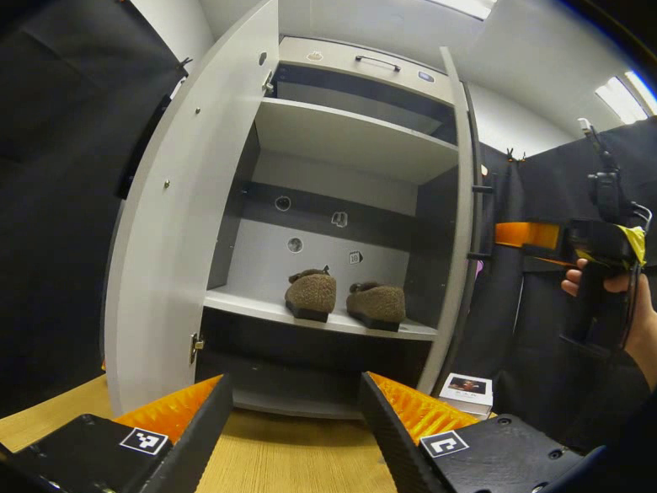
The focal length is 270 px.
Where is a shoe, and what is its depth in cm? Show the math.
Position in the image: (312, 292)
Opposite edges: (288, 288), (336, 295)
Apparent size = sqrt((336 - 288)**2 + (295 - 288)**2) = 49 px
Real size ~ 7.8 cm
Distance from the camera = focal length * real size / apparent size = 270 * 7.8 / 49 = 43.0 cm
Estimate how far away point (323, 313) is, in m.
0.42
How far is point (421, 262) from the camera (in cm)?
63.2
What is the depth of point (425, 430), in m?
0.08
